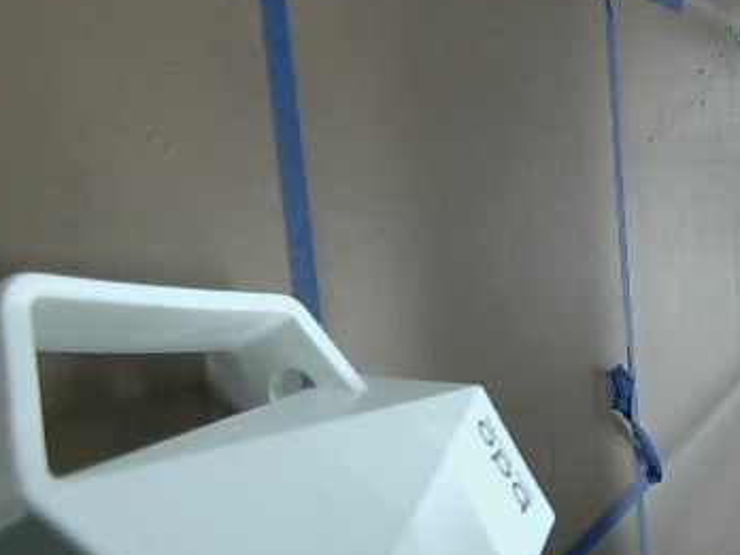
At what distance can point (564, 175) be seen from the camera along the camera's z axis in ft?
1.27

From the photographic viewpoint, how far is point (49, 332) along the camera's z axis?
0.565 feet

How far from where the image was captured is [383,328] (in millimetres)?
275

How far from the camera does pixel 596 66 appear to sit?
0.42 meters

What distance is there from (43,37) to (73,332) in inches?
2.08

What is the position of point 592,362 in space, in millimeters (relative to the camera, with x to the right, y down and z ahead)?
(94, 36, 409)

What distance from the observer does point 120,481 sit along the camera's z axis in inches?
5.21

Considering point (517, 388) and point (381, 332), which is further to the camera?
point (517, 388)

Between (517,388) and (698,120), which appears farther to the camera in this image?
(698,120)

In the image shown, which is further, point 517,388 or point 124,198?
point 517,388

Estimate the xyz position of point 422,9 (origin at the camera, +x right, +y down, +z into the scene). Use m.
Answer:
(0.016, -0.080, 0.297)

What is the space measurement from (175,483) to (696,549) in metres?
0.47

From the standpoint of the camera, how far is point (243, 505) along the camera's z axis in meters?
0.14

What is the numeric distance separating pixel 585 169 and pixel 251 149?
0.704 ft

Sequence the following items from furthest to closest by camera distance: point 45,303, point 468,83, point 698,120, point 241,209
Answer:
1. point 698,120
2. point 468,83
3. point 241,209
4. point 45,303

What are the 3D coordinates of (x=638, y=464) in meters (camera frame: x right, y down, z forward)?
(0.129, 0.090, 0.459)

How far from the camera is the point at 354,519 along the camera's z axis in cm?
15.1

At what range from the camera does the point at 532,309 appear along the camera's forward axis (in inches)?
14.16

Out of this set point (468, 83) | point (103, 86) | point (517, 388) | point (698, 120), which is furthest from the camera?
point (698, 120)

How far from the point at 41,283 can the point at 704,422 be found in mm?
482

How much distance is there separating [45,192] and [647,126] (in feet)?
1.19

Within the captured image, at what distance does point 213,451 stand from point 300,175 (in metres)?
0.11

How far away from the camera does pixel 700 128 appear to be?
56.9 cm
